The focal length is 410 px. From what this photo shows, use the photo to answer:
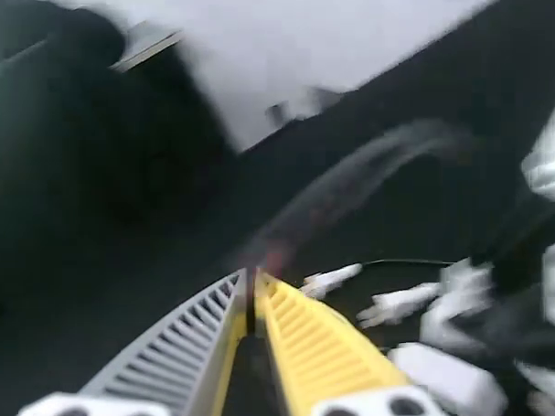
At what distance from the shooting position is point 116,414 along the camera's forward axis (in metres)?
0.07

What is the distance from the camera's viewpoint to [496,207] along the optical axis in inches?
12.77

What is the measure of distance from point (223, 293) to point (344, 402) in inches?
1.90

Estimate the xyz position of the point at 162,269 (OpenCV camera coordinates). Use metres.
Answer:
(-0.111, 0.059, 0.399)

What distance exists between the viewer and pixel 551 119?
0.38m

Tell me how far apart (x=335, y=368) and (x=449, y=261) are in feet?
0.81

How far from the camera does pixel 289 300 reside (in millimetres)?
107

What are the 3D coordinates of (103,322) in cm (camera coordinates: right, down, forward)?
(-15.5, 10.2, 37.1)

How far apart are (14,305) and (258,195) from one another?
28.0 centimetres

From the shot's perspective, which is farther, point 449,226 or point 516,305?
point 449,226

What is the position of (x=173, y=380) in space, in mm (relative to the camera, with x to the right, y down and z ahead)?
(-20, 33, 81)

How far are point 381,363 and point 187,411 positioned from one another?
38mm

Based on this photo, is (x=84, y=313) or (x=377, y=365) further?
(x=84, y=313)

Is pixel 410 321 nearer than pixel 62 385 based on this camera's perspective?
Yes

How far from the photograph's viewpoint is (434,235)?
32.3 centimetres

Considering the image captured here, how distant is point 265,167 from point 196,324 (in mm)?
379

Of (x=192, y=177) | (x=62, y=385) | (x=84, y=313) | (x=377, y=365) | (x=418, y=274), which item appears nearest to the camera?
(x=377, y=365)

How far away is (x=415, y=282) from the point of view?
0.30m

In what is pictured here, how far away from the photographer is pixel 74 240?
45.4 cm

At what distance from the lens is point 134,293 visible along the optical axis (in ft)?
1.27

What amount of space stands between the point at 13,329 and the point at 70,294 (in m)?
0.06

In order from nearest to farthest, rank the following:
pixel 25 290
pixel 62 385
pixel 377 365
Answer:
pixel 377 365 < pixel 62 385 < pixel 25 290

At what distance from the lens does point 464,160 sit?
37.3 centimetres
